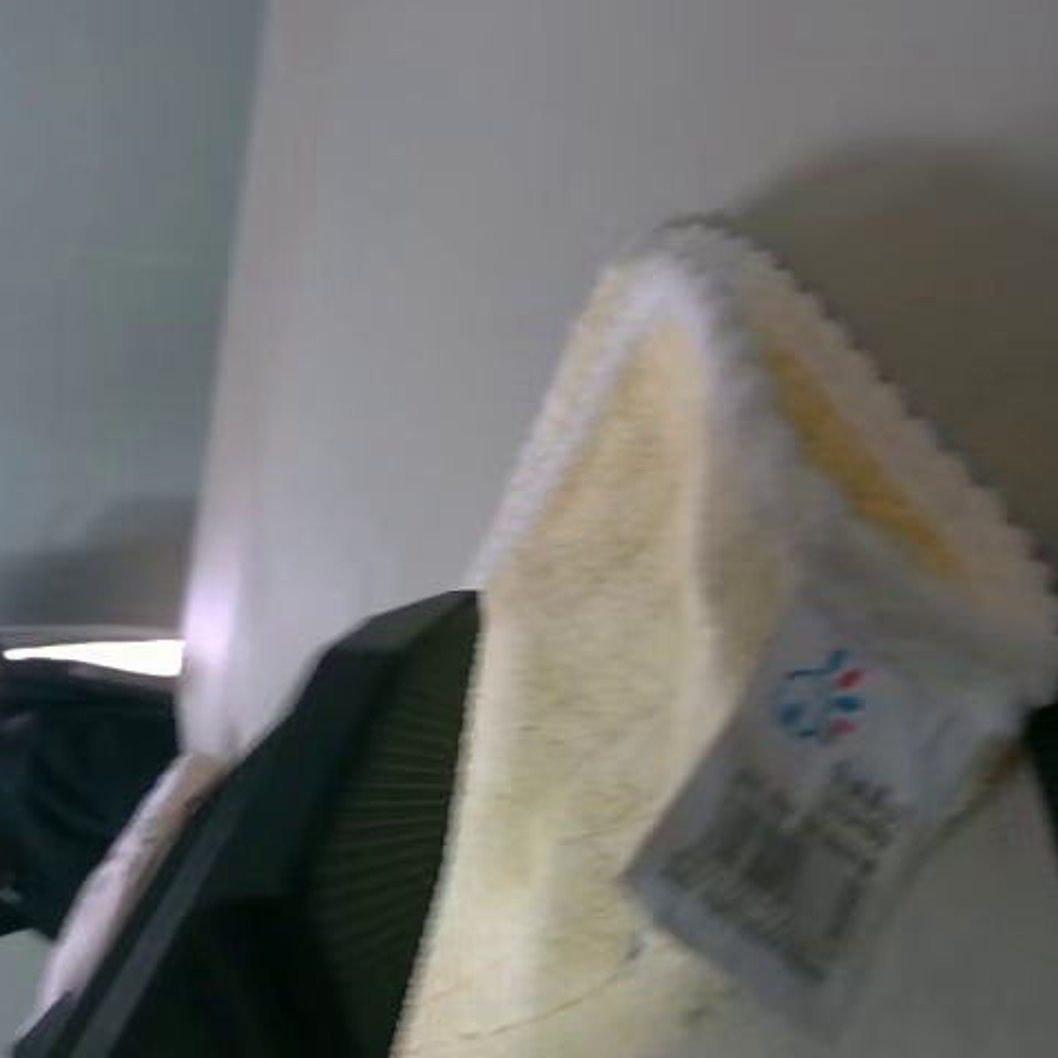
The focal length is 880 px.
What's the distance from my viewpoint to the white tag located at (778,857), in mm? About 79mm.
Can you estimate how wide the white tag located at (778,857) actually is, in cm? Just about 2.1cm.
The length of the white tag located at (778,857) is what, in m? Around 0.031m, longest side.
